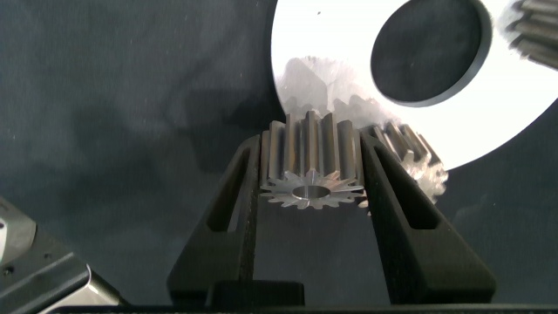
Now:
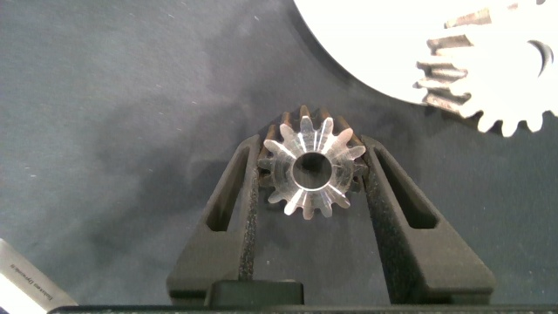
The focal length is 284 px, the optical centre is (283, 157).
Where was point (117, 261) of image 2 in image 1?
[86, 212]
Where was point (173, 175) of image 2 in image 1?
[145, 166]
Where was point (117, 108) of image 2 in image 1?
[103, 109]
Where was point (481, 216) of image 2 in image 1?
[362, 235]
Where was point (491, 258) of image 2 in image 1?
[360, 258]
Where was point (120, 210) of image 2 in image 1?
[95, 180]
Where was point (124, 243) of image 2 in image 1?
[94, 202]
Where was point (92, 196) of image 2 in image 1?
[70, 166]
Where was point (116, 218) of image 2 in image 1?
[90, 184]
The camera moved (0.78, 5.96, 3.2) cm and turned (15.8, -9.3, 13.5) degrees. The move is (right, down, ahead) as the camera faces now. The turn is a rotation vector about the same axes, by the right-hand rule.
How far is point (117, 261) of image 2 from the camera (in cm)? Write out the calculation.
Same point in image 1: (86, 212)
Lens distortion: small
Without the rotation = (86, 212) rotated by (-15.8, 9.3, -13.5) degrees = (157, 332)
Shift in y = 332 - 261 = 71 px
Pixels from centre = 332 - 157 = 175 px
Depth = (focal length × move down - pixels from centre × move ahead) / shift = (284 × 5.96 - 175 × 3.2) / 71 = (1692.64 - 560) / 71 = 1132.64 / 71 = 16.0 cm
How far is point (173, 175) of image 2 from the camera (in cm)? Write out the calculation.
Same point in image 1: (145, 166)
Lens distortion: small
Without the rotation = (145, 166) rotated by (-15.8, 9.3, -13.5) degrees = (207, 271)
Shift in y = 271 - 175 = 96 px
Pixels from centre = 271 - 157 = 114 px
Depth = (focal length × move down - pixels from centre × move ahead) / shift = (284 × 5.96 - 114 × 3.2) / 96 = (1692.64 - 364.8) / 96 = 1327.84 / 96 = 13.8 cm
